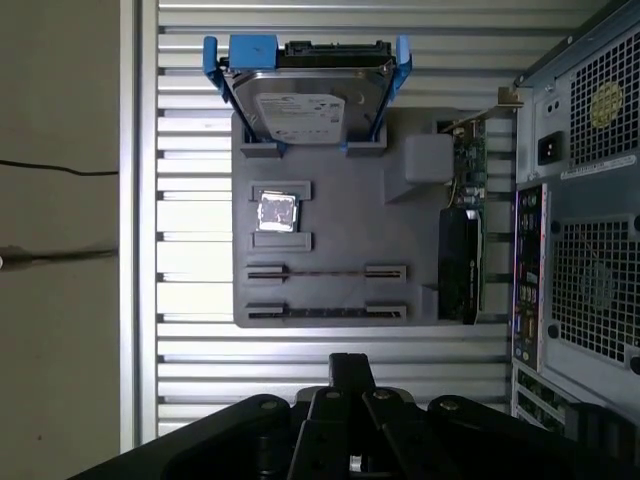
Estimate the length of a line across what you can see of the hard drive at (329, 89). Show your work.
Physical size ≈ 11.0 cm
Opposite edges: (219, 89), (396, 90)
Size in the image = √((396 - 219)² + (90 - 89)²) = 177 px
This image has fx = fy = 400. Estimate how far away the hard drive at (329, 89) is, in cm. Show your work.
Depth = focal length × physical size / size in the image = 400 × 11.0 / 177 = 24.9 cm
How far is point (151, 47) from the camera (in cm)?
37.4
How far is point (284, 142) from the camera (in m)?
0.353
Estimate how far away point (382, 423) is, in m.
0.096
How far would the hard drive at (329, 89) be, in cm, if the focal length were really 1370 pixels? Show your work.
Depth = focal length × physical size / size in the image = 1370 × 11.0 / 177 = 85.1 cm
